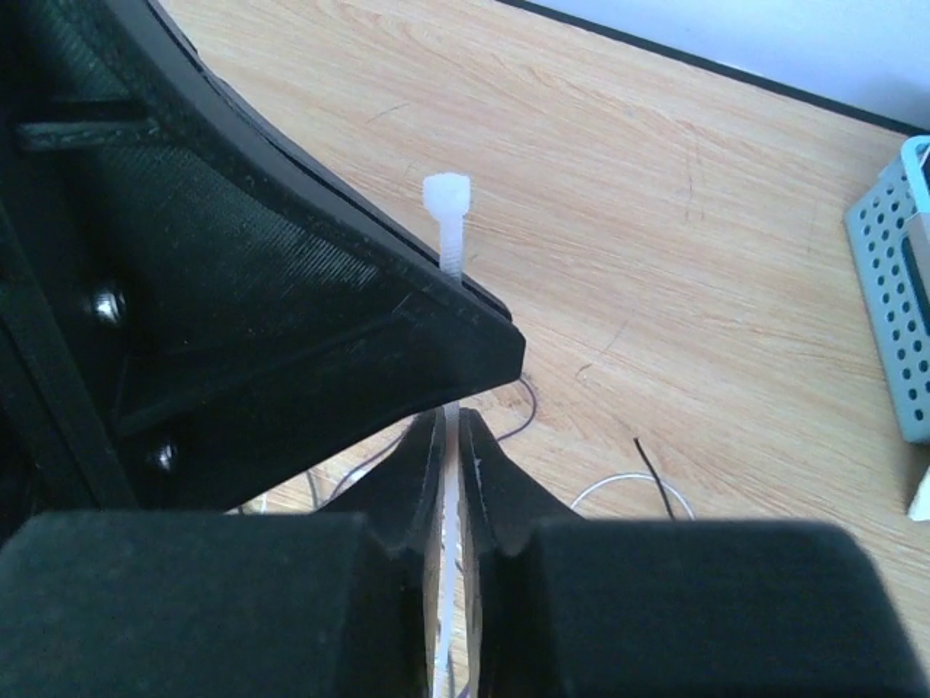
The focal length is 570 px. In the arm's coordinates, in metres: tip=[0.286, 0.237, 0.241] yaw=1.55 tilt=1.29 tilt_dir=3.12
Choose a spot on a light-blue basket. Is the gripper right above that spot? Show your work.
Light-blue basket: pixel (879, 218)
Spot straight below the gripper: (446, 421)
Error right in the image ≈ 0.313 m
Error up in the image ≈ 0.219 m
Image right, in the arm's axes = (cos(yaw), sin(yaw)) = (cos(1.55), sin(1.55)) = (0.021, 1.000)
Image up, in the arm's axes = (-sin(yaw), cos(yaw)) = (-1.000, 0.021)
Move = error right × image right + error up × image up = 0.313 × (0.021, 1.000) + 0.219 × (-1.000, 0.021) = (-0.212, 0.318) m
New position = tip + move = (0.286, 0.237) + (-0.212, 0.318) = (0.074, 0.555) m
Distance to move = √((-0.212)² + 0.318²) = 0.382 m
Lined up (within 0.02 m)? 0.382 ≥ 0.02, so no
